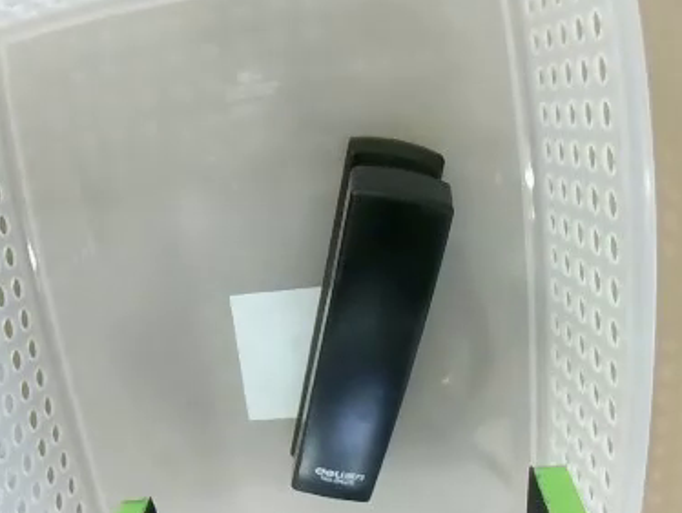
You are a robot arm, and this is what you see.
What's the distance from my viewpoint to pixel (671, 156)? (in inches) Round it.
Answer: 9 in, roughly.
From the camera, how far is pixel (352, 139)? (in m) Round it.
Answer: Around 0.22 m.
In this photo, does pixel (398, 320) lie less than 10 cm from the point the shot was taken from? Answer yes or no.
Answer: no
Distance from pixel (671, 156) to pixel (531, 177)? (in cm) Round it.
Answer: It's about 6 cm.
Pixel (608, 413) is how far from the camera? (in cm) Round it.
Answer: Around 18 cm.
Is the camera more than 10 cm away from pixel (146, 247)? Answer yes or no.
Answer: yes
